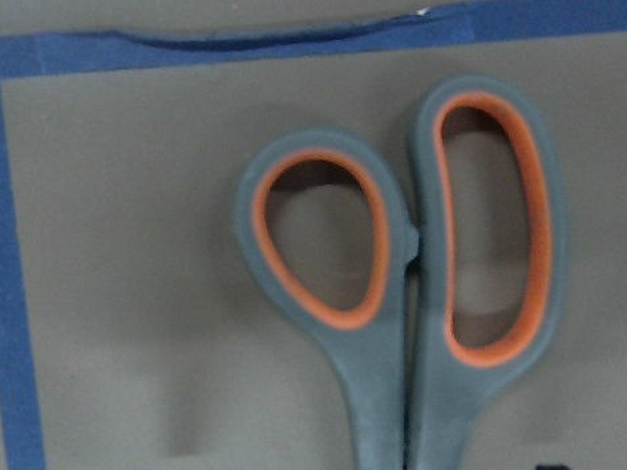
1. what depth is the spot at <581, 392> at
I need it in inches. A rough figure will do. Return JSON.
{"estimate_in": 6}
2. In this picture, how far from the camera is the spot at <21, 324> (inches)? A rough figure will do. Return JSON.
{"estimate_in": 6}
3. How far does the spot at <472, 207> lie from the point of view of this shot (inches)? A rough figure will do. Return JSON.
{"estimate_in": 6}
